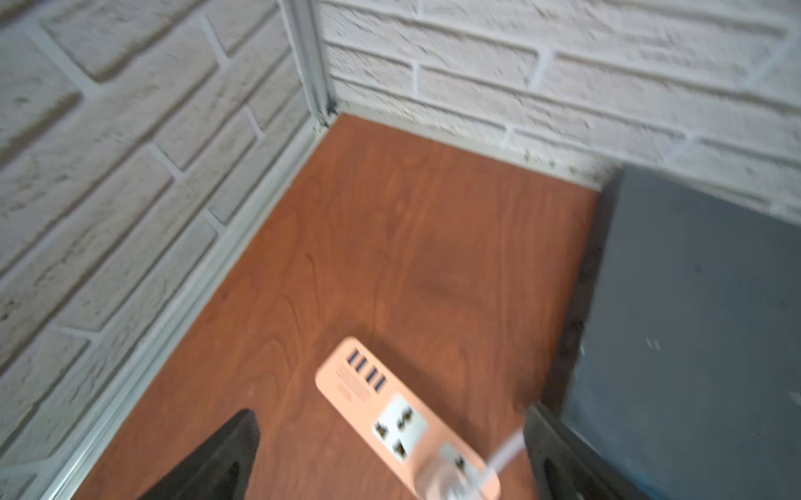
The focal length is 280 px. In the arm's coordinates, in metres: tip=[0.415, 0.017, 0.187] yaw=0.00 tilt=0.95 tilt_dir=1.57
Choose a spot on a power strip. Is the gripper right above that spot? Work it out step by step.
Power strip: at (393, 421)
Going straight down, the gripper lands at: (394, 414)
Offset right in the image ≈ -0.001 m
Offset up in the image ≈ -0.004 m
Image right, in the arm's axes = (cos(yaw), sin(yaw)) = (cos(0.00), sin(0.00)) = (1.000, 0.000)
Image up, in the arm's axes = (-sin(yaw), cos(yaw)) = (0.000, 1.000)
Move = offset right × image right + offset up × image up = -0.001 × (1.000, 0.000) + (-0.004) × (0.000, 1.000) = (-0.001, -0.004) m
Goal = tip + move = (0.415, 0.017) + (-0.001, -0.004) = (0.414, 0.013) m
Distance to move = √((-0.001)² + (-0.004)²) = 0.004 m
Lined up (within 0.02 m)? 0.004 < 0.02, so yes
